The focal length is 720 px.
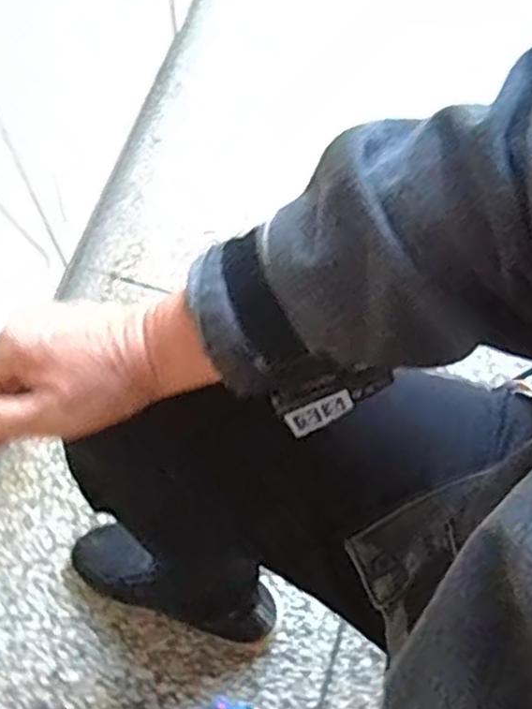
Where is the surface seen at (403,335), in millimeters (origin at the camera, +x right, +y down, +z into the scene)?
(61, -8, 327)

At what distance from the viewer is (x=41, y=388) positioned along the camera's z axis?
377 mm

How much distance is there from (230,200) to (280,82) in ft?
0.925

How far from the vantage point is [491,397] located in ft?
1.552

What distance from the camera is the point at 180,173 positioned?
113.9 centimetres

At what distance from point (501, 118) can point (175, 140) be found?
0.949m

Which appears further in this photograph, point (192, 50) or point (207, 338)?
point (192, 50)

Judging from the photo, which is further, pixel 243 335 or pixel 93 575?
pixel 93 575

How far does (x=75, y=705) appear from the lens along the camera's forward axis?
0.835 meters

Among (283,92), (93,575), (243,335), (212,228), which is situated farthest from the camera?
(283,92)

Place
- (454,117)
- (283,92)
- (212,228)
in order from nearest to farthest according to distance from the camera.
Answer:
1. (454,117)
2. (212,228)
3. (283,92)

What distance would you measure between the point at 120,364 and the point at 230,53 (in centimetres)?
104.3

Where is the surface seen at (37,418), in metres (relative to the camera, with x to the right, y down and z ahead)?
(-0.121, 0.034, 0.374)

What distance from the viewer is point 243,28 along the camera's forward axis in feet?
4.253

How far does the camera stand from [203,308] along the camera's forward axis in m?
0.351

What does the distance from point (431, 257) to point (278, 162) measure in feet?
2.865

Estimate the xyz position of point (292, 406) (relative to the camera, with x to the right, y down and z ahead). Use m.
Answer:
(0.015, 0.029, 0.411)

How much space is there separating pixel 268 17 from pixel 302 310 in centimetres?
114.1

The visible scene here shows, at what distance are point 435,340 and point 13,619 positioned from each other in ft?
2.447

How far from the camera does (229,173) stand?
113.7 cm

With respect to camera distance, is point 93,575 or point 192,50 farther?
point 192,50

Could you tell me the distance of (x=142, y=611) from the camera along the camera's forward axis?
87.1 centimetres

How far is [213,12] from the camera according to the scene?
1.304 metres
